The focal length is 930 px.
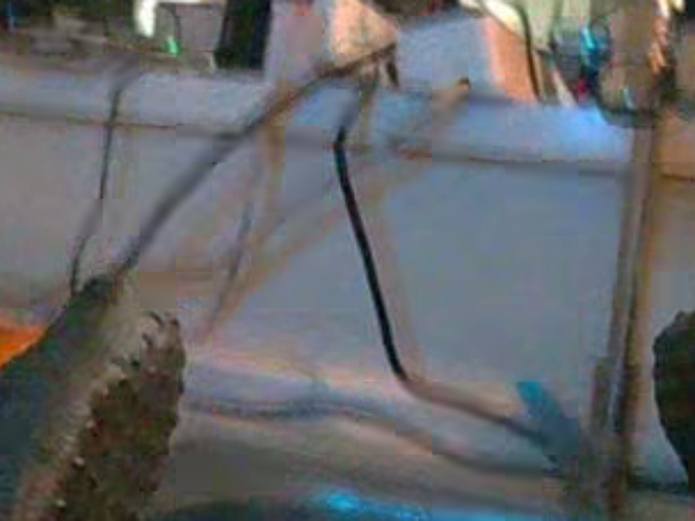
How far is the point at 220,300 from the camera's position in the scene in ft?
2.111

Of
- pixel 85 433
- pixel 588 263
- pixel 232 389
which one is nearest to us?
pixel 85 433

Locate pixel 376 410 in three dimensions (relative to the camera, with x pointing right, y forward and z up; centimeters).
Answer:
(1.9, 60.8, -9.9)

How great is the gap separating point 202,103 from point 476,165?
191 mm

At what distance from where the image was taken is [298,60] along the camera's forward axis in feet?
2.154

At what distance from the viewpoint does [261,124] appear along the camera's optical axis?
23.71 inches

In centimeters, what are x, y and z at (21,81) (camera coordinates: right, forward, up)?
(-23.6, 66.6, 13.0)

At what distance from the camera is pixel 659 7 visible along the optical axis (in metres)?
0.320

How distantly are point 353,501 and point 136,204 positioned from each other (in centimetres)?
26.5

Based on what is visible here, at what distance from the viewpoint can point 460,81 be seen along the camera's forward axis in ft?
1.759

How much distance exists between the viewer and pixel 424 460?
58.2 cm

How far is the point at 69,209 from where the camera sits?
0.672 metres

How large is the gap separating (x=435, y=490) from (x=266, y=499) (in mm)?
100

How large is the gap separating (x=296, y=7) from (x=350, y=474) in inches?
12.88

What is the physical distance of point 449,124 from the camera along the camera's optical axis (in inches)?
22.26

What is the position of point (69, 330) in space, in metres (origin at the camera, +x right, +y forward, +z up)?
(-0.025, 0.082, -0.006)

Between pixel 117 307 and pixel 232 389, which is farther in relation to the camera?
pixel 232 389

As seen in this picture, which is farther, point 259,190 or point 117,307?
point 259,190

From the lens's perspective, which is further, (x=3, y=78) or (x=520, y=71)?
(x=3, y=78)

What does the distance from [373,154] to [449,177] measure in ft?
0.168

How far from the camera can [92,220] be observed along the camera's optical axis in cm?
66.6

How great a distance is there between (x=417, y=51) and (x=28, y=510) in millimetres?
516

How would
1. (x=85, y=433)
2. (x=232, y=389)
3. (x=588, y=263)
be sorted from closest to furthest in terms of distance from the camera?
(x=85, y=433), (x=588, y=263), (x=232, y=389)
